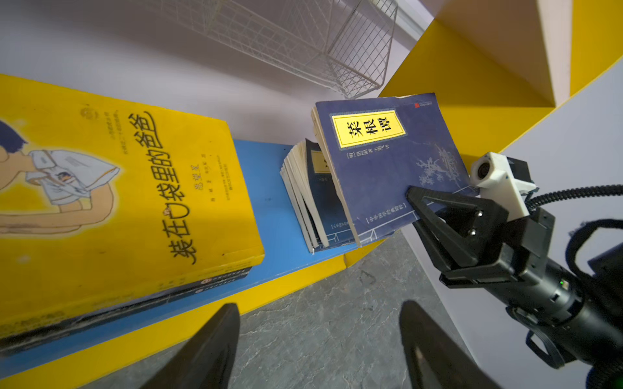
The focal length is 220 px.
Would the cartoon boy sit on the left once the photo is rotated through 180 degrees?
no
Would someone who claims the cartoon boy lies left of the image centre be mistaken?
no
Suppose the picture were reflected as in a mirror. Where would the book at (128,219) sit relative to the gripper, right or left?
right
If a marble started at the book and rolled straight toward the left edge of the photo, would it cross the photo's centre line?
no
